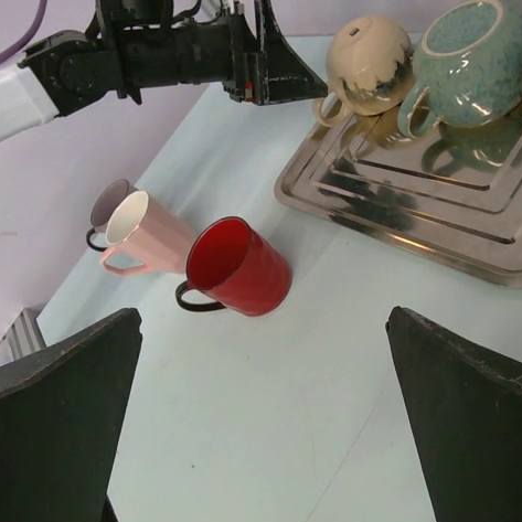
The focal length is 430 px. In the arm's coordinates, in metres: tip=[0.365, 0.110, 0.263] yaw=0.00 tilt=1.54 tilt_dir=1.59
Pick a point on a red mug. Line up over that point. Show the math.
Red mug: pixel (230, 253)
Going straight down, the gripper lands at: (453, 458)
Offset right in the picture ≈ -0.181 m
Offset up in the picture ≈ 0.240 m
Picture right, in the arm's axes = (cos(yaw), sin(yaw)) = (cos(0.00), sin(0.00)) = (1.000, 0.000)
Picture up, in the arm's axes = (-sin(yaw), cos(yaw)) = (0.000, 1.000)
Move = offset right · picture right + offset up · picture up = -0.181 · (1.000, 0.000) + 0.240 · (0.000, 1.000) = (-0.181, 0.240) m
New position = tip + move = (0.365, 0.110) + (-0.181, 0.240) = (0.184, 0.350) m
Distance to move = √((-0.181)² + 0.240²) = 0.301 m
Lined up already (within 0.02 m)? 0.301 ≥ 0.02, so no
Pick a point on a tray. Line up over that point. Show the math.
Tray: pixel (494, 201)
Going straight down, the gripper lands at: (453, 458)
Offset right in the picture ≈ 0.092 m
Offset up in the picture ≈ 0.204 m
Picture right, in the arm's axes = (cos(yaw), sin(yaw)) = (cos(0.00), sin(0.00)) = (1.000, 0.000)
Picture up, in the arm's axes = (-sin(yaw), cos(yaw)) = (0.000, 1.000)
Move = offset right · picture right + offset up · picture up = 0.092 · (1.000, 0.000) + 0.204 · (0.000, 1.000) = (0.092, 0.204) m
New position = tip + move = (0.365, 0.110) + (0.092, 0.204) = (0.457, 0.314) m
Distance to move = √(0.092² + 0.204²) = 0.224 m
Lined up already (within 0.02 m)? 0.224 ≥ 0.02, so no
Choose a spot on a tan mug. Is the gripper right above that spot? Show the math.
Tan mug: pixel (369, 54)
Going straight down, the gripper lands at: (453, 458)
Offset right in the picture ≈ 0.036 m, after correcting for the viewing angle (in raw pixels, the point is left of the landing spot)
Offset up in the picture ≈ 0.394 m
Picture right, in the arm's axes = (cos(yaw), sin(yaw)) = (cos(0.00), sin(0.00)) = (1.000, 0.000)
Picture up, in the arm's axes = (-sin(yaw), cos(yaw)) = (0.000, 1.000)
Move = offset right · picture right + offset up · picture up = 0.036 · (1.000, 0.000) + 0.394 · (0.000, 1.000) = (0.036, 0.394) m
New position = tip + move = (0.365, 0.110) + (0.036, 0.394) = (0.401, 0.504) m
Distance to move = √(0.036² + 0.394²) = 0.396 m
Lined up (within 0.02 m)? 0.396 ≥ 0.02, so no
